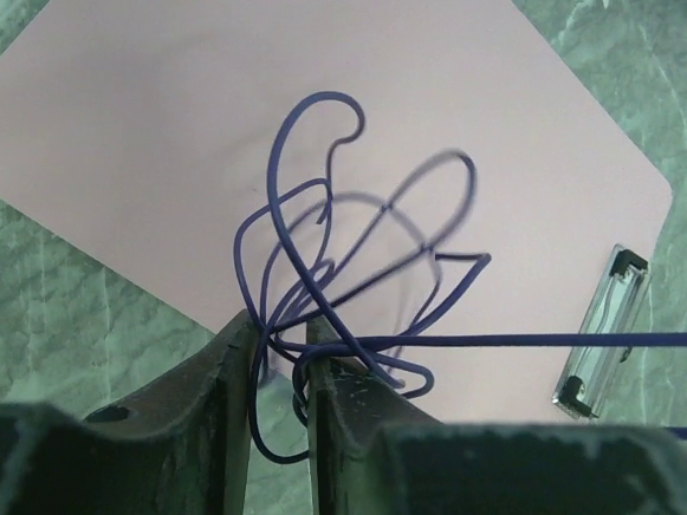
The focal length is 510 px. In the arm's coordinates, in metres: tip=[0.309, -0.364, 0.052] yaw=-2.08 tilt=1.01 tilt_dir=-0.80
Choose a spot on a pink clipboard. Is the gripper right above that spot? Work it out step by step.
Pink clipboard: at (112, 126)
Spot straight below the gripper: (232, 315)
Error right in the picture: about -0.044 m
Error up in the picture: about 0.065 m
Picture right, in the arm's axes = (cos(yaw), sin(yaw)) = (cos(-2.08), sin(-2.08)) = (-0.487, -0.873)
Picture up, in the arm's axes = (-sin(yaw), cos(yaw)) = (0.873, -0.487)
Move = error right * picture right + error up * picture up = -0.044 * (-0.487, -0.873) + 0.065 * (0.873, -0.487) = (0.078, 0.007) m
New position = tip + move = (0.309, -0.364) + (0.078, 0.007) = (0.387, -0.357) m
Length of the move = sqrt(0.078^2 + 0.007^2) = 0.078 m
Lined up (within 0.02 m)? 0.078 >= 0.02, so no
